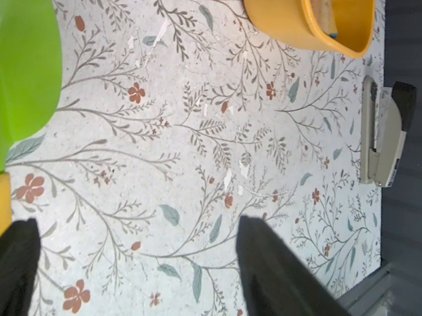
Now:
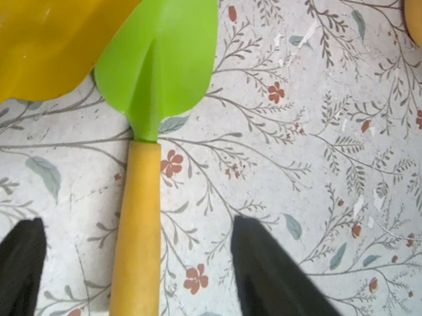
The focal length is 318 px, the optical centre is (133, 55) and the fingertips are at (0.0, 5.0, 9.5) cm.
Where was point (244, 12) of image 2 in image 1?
[93, 20]
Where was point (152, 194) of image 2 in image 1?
[0, 229]
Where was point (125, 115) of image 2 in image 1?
out of view
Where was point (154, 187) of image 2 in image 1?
[4, 220]
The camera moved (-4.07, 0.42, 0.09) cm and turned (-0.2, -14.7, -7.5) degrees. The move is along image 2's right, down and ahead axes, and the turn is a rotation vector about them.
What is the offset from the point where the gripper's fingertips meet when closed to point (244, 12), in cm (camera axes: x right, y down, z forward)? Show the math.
In image 1: (93, 20)
Lens distortion: small
Without the rotation = (93, 20) rotated by (0.2, 14.7, 7.5) degrees = (180, 19)
Parallax in x = 180 - 244 = -64 px
Pixels from centre = 180 - 133 = 47 px
Depth = (focal length * move right - pixels from centre * move ahead) / parallax = (318 * (-4.07) - 47 * 0.09) / (-64) = (-1294.26 - 4.23) / (-64) = -1298.49 / (-64) = 20.3 cm
Right of the camera ~ 7.1 cm
Down from the camera ~ -2.5 cm
From the fingertips = (right, down, depth) - fingertips = (7.1, -2.5, 20.3) - (0.0, 5.0, 9.5) = (7.1, -7.5, 10.8) cm
Between the fingers? no
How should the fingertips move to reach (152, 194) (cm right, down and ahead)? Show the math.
In image 1: (0, 229)
Lens distortion: small
Without the rotation = (0, 229) rotated by (0.2, 14.7, 7.5) degrees = (69, 202)
Parallax in x = 69 - 152 = -83 px
Pixels from centre = 69 - 133 = -64 px
Depth = (focal length * move right - pixels from centre * move ahead) / parallax = (318 * (-4.07) - (-64) * 0.09) / (-83) = (-1294.26 - (-5.76)) / (-83) = -1288.5 / (-83) = 15.5 cm
Right of the camera ~ 0.9 cm
Down from the camera ~ 6.3 cm
From the fingertips = (right, down, depth) - fingertips = (0.9, 6.3, 15.5) - (0.0, 5.0, 9.5) = (0.9, 1.3, 6.0) cm
Between the fingers? no
